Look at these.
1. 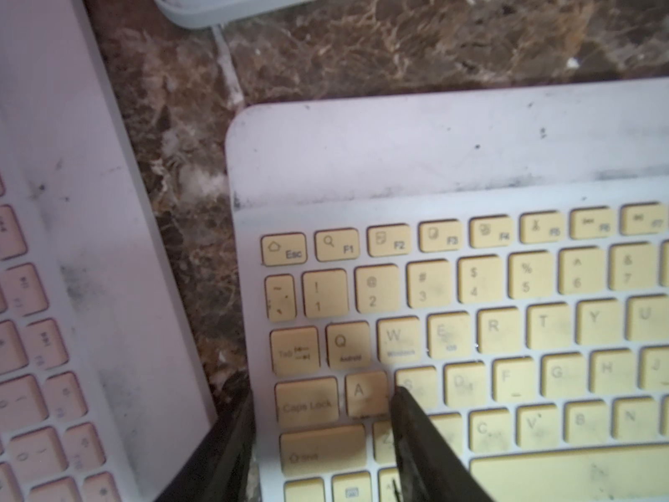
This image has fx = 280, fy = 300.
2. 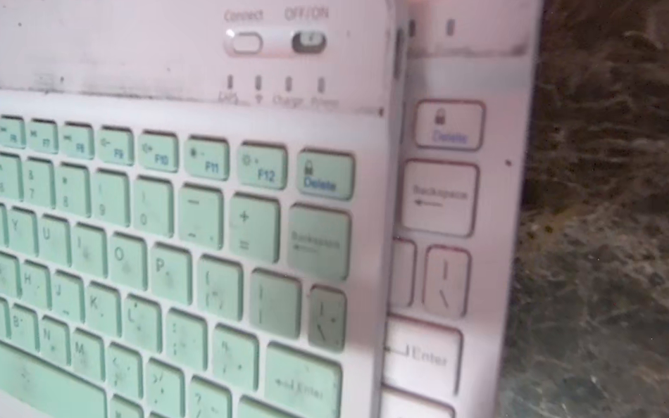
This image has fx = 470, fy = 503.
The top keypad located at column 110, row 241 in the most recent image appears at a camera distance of 5.3 inches.
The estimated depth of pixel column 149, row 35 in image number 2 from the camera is 4.8 inches.
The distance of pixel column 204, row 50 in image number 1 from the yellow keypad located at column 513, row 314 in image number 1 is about 4.8 inches.
